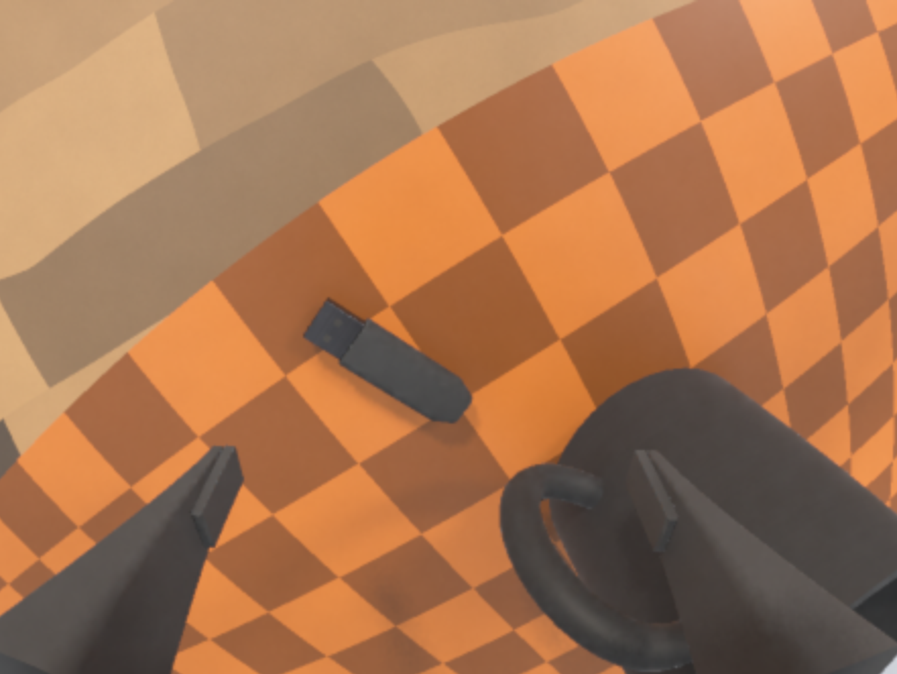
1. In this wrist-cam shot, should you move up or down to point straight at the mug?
Down from the camera's view.
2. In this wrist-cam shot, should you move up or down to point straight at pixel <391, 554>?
Down from the camera's view.
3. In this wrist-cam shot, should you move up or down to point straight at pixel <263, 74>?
Up from the camera's view.
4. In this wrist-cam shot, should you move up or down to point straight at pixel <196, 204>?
Up from the camera's view.
